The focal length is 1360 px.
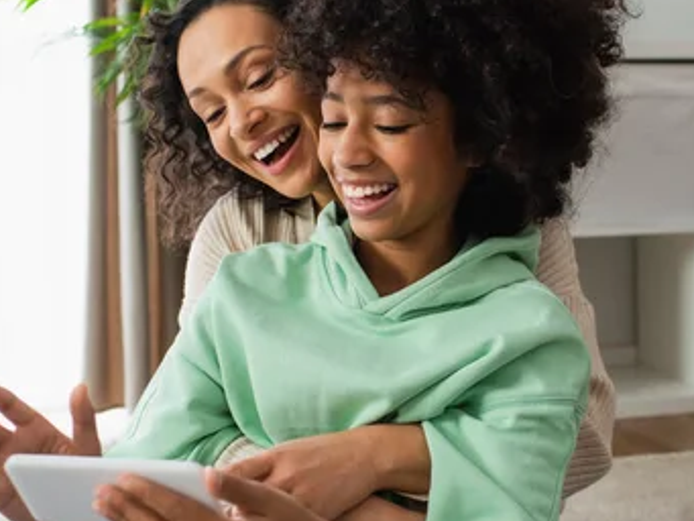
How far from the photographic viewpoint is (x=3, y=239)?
3174 mm

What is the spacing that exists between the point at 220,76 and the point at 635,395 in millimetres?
1877

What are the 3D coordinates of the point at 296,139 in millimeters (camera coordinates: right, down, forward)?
(-52, -124, 1392)

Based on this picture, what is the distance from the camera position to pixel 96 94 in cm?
286

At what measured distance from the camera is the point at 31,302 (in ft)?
10.5

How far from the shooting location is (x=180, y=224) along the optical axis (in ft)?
6.75

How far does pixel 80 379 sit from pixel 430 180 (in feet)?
7.31

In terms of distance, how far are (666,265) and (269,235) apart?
74.9 inches

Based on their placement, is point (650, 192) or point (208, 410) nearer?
point (208, 410)

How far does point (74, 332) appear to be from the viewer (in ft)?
10.7

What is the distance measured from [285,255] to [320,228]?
0.04 m

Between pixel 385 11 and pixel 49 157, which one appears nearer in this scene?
pixel 385 11

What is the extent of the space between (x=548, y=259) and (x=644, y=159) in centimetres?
163

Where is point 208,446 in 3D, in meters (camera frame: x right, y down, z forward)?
(-0.11, 0.15, 1.11)

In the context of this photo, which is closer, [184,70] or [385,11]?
[385,11]

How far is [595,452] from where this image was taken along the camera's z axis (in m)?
1.42

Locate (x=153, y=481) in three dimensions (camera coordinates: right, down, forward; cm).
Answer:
(-11, 13, 78)

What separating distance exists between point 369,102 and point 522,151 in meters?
0.13

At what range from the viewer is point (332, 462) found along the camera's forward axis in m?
0.99

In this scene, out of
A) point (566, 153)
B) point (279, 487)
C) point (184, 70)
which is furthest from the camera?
point (184, 70)

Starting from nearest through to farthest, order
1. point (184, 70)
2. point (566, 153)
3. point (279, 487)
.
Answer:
point (279, 487) < point (566, 153) < point (184, 70)

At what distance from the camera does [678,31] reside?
133 inches

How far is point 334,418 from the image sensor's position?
1.05m
